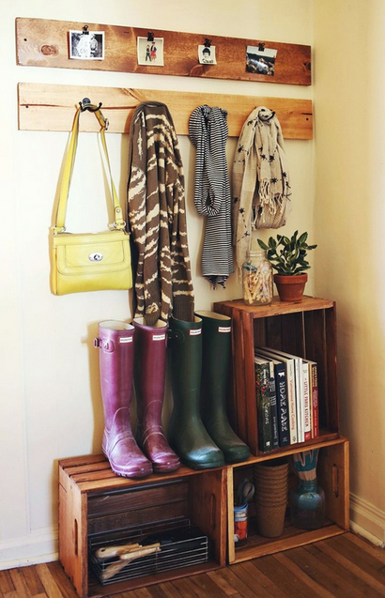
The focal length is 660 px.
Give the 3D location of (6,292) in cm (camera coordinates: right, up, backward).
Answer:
(-64, 2, -229)

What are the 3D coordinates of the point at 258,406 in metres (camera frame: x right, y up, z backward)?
(0.24, -0.39, -2.41)

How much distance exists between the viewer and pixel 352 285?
2.57m

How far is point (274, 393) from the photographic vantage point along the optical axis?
7.93 feet

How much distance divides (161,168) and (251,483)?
48.7 inches

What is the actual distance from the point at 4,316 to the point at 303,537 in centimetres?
138

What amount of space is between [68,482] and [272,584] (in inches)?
30.2

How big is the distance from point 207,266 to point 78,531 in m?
1.05

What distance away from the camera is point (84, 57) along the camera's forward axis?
91.0 inches

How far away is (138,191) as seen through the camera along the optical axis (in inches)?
92.8

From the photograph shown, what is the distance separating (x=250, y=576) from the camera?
7.43ft

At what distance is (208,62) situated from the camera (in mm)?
2496

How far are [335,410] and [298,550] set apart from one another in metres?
0.54

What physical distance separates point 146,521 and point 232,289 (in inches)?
37.7

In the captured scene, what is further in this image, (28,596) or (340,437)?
(340,437)

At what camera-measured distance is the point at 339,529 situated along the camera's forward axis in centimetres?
257

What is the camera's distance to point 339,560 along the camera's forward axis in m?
2.36

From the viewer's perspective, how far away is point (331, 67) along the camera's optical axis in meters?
2.61

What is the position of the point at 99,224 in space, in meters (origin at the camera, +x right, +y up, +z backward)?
(-0.34, 0.27, -2.40)
